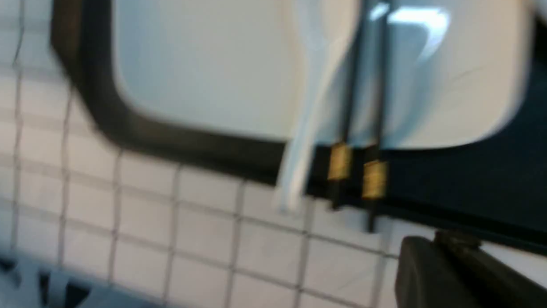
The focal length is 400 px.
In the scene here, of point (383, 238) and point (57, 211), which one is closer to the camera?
point (383, 238)

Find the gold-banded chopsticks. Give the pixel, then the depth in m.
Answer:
(340, 162), 0.253 m

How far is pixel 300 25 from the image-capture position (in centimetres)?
26.5

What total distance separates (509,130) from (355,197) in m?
0.095

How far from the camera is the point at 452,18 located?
0.777 feet

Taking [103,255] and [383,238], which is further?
[103,255]

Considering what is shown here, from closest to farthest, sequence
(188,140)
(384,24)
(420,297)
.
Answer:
(420,297) < (384,24) < (188,140)

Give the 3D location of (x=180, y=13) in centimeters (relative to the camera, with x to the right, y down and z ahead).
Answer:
(-6.5, -9.8, 28.5)

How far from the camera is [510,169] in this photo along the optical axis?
0.748 ft

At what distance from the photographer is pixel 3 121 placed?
0.338 meters

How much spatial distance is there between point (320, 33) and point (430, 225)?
0.455 feet

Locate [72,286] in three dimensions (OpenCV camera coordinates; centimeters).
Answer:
(-16.6, 10.9, 33.6)

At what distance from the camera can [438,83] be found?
24.1 cm

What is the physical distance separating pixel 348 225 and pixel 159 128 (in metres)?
0.151

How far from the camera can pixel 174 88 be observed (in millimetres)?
284

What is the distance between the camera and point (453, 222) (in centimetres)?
23.8

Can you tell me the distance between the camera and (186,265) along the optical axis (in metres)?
0.299

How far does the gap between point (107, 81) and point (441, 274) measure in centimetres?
27.7
